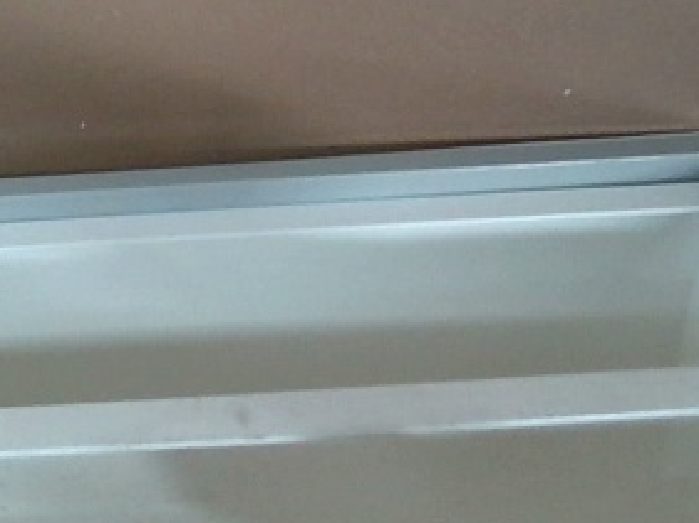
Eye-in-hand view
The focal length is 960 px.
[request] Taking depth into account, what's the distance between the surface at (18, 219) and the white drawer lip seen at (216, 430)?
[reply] 9.2 cm
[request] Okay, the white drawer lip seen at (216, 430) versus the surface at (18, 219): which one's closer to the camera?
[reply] the white drawer lip seen at (216, 430)
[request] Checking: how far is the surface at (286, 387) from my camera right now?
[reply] 27.1 cm
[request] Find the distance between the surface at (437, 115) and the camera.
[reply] 24.9 cm
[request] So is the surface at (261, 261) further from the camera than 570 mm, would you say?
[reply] no
